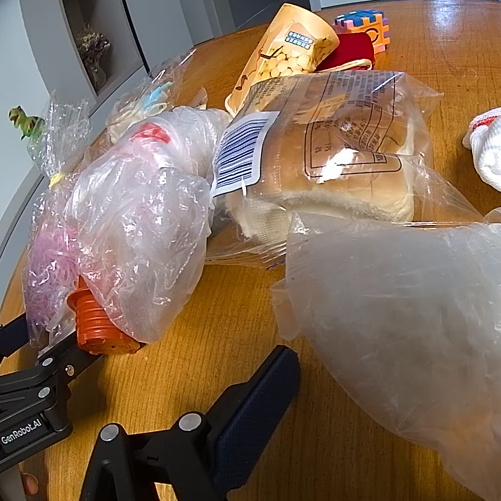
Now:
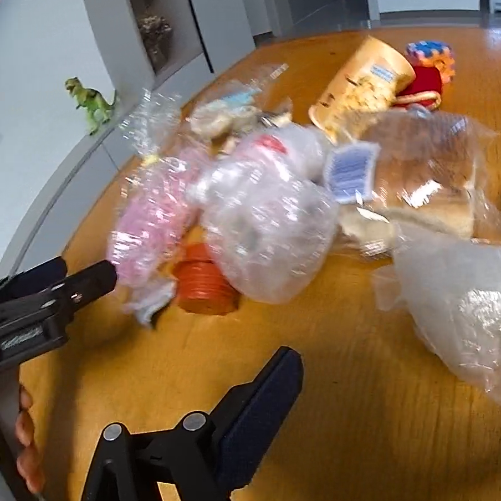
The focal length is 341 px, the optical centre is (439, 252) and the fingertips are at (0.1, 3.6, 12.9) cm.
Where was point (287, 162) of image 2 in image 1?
[169, 152]
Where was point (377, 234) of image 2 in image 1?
[281, 230]
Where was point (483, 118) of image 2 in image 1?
[423, 83]
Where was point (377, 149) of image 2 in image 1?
[273, 118]
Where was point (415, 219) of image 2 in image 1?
[330, 204]
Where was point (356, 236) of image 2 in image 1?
[257, 237]
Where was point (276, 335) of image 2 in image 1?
[186, 375]
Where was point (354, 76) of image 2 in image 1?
[267, 48]
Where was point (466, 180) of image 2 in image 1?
[399, 145]
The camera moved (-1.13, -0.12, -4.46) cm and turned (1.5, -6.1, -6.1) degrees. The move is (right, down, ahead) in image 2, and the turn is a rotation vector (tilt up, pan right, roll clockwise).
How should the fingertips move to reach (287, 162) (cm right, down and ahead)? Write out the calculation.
In image 1: (169, 152)
Lens distortion: too large to triangulate
Depth ~ 13.9 cm
Right of the camera ~ -6.8 cm
Down from the camera ~ -4.1 cm
From the fingertips = (right, down, depth) - fingertips = (-6.8, -4.1, 13.9) - (0.1, 3.6, 12.9) = (-6.9, -7.7, 1.0) cm
Is that point where the fingertips would close? no
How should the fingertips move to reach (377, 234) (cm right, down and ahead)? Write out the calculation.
In image 1: (281, 230)
Lens distortion: too large to triangulate
Depth ~ 14.9 cm
Right of the camera = (x - centre x) * depth / focal length = (377 - 439) * 14.9 / 341 = -2.7 cm
Down from the camera = (y - centre y) * depth / focal length = (234 - 252) * 14.9 / 341 = -0.8 cm
From the fingertips = (right, down, depth) - fingertips = (-2.7, -0.8, 14.9) - (0.1, 3.6, 12.9) = (-2.8, -4.4, 2.0) cm
Is that point where the fingertips would close? no
